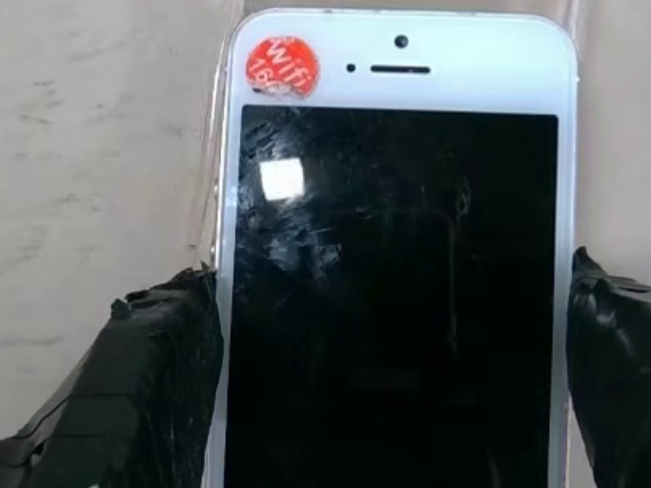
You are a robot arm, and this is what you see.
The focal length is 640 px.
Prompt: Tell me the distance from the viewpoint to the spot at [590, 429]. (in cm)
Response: 8.7 centimeters

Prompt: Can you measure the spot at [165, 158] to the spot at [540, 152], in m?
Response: 0.060 meters

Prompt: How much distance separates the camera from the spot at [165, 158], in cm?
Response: 10.7 centimeters

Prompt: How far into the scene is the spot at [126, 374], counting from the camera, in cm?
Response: 6.6 centimeters

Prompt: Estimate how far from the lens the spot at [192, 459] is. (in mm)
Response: 81 millimeters

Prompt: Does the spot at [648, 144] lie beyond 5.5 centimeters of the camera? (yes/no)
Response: yes

